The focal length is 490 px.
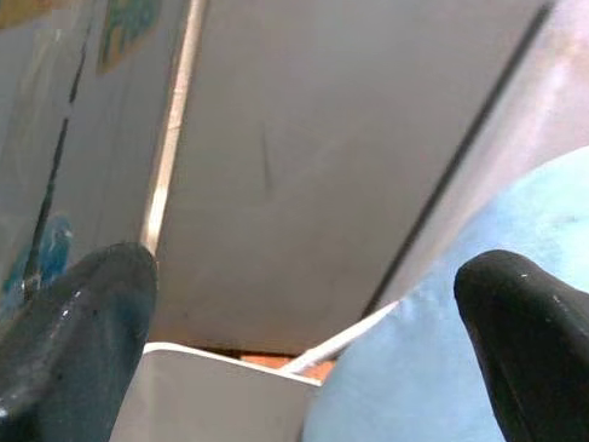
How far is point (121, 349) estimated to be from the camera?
8.1 centimetres

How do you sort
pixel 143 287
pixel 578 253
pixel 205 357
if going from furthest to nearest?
pixel 205 357
pixel 578 253
pixel 143 287

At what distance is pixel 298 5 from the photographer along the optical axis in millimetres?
587

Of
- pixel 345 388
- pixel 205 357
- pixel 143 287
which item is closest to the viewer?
pixel 143 287

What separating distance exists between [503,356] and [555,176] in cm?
41.1

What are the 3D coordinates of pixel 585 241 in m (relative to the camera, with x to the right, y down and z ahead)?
(0.219, 0.016, 0.382)

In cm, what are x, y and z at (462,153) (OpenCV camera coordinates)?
(25.9, -10.5, 78.2)

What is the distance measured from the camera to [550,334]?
0.250 feet

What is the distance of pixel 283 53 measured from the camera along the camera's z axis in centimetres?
61.7

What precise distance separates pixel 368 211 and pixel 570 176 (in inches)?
15.05

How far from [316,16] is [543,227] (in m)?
0.358

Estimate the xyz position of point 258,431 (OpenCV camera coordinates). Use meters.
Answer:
(-0.042, 0.238, 0.544)

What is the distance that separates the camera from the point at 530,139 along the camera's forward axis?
67.9 cm

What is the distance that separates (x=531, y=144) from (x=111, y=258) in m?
0.693

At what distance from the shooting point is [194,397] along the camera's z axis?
0.552 meters

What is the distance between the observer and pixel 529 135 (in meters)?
0.683

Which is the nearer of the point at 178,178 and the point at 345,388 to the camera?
the point at 345,388

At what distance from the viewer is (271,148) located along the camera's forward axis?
0.700 metres

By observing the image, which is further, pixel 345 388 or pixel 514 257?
pixel 345 388

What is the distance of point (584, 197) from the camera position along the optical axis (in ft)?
1.344

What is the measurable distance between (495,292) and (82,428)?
0.073 meters

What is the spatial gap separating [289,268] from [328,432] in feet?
1.229

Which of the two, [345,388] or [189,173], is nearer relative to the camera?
[345,388]
